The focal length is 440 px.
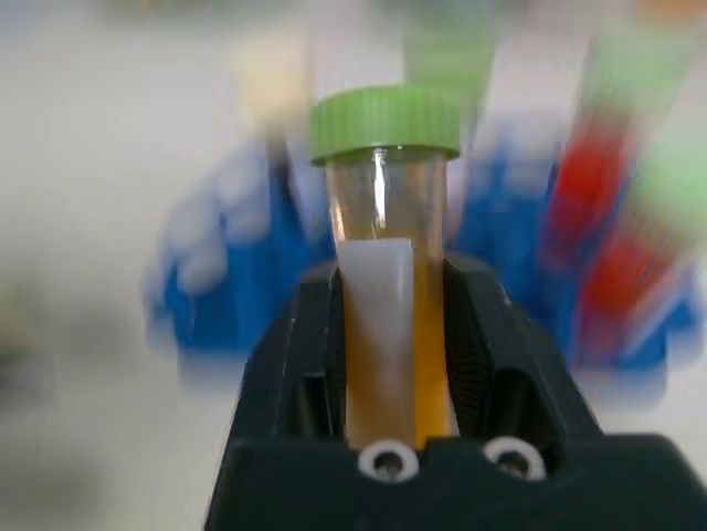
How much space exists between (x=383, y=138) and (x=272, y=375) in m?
0.048

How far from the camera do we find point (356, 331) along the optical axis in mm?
93

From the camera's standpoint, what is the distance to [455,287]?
89mm

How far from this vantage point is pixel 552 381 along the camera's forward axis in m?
0.064

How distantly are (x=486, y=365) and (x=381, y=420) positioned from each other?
1.42 inches

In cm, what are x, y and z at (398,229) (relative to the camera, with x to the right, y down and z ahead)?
(1.0, -0.7, 8.8)

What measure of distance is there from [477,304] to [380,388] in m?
0.030

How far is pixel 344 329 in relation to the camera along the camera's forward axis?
0.094 meters

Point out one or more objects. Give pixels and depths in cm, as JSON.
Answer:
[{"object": "yellow test tube", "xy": [390, 277], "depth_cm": 8.8}]

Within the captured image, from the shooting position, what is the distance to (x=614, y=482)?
52 mm

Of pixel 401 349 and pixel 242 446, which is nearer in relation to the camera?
pixel 242 446

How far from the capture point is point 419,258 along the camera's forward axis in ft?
0.294

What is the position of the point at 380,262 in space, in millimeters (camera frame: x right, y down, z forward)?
(6, 0, 88)

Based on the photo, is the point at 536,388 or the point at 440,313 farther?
the point at 440,313

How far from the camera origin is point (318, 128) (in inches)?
3.45

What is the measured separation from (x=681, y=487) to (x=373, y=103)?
0.241 feet

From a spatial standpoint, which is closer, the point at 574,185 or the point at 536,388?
the point at 536,388

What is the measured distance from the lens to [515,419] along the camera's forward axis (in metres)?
0.068
